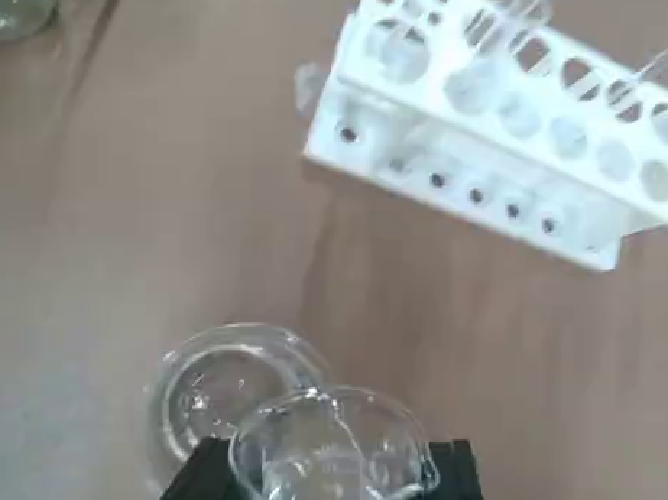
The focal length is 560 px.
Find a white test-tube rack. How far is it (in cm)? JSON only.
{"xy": [563, 168], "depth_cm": 26.8}
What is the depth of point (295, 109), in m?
0.34
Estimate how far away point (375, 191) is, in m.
0.34
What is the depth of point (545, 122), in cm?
26.8
